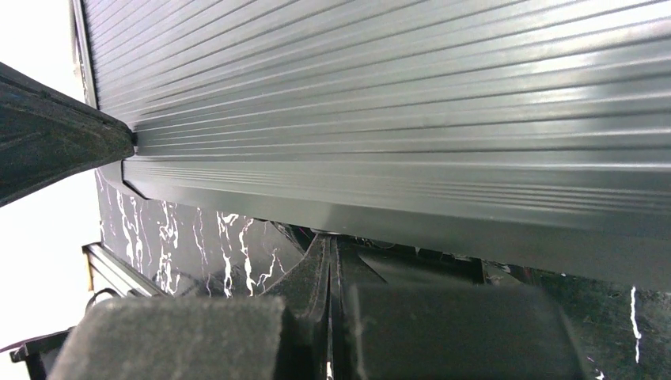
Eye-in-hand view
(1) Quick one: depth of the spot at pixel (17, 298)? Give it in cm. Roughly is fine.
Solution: 59 cm
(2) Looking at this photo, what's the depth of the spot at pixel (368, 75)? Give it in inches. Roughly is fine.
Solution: 3 in
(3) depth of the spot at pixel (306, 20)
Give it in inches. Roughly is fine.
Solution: 4 in
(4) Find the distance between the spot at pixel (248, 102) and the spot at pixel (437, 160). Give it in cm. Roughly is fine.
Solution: 7 cm
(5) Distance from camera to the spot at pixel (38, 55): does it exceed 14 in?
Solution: Yep
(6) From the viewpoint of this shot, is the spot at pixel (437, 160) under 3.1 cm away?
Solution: Nope
